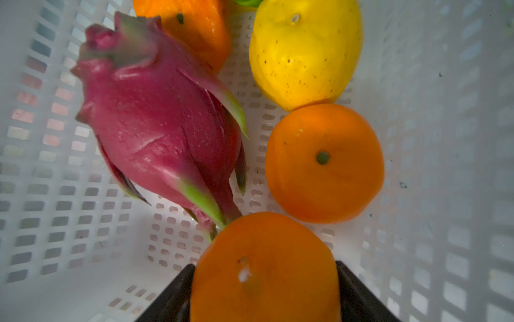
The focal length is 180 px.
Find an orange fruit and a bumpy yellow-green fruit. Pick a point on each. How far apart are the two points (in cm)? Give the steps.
Orange fruit: pixel (266, 271), depth ≈ 6.9 cm
Bumpy yellow-green fruit: pixel (306, 41), depth ≈ 9.4 cm
Gap in the image plane ≈ 10.0 cm
Depth gap = 9.4 − 6.9 = 2.5 cm
Distance = √(gap in the image plane² + depth gap²) = √(10.0² + 2.5²) = 10.3 cm
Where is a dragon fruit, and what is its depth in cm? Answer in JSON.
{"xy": [163, 115], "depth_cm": 8.4}
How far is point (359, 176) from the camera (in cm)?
9.7
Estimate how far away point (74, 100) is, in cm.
13.1
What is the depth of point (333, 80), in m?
0.10
